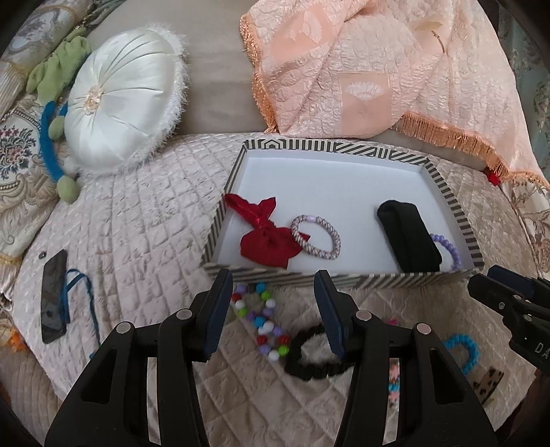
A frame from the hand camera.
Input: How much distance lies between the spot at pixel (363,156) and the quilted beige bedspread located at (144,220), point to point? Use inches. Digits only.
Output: 14.4
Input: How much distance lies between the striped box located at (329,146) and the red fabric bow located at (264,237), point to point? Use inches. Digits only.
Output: 8.0
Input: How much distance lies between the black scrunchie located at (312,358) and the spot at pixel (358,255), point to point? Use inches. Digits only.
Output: 4.8
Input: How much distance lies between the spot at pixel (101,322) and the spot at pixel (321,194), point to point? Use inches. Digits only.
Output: 12.8
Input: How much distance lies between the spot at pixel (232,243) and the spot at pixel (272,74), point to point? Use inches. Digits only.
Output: 12.6
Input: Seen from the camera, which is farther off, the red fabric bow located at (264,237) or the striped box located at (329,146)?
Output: striped box
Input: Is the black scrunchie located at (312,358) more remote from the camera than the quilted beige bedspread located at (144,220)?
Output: no
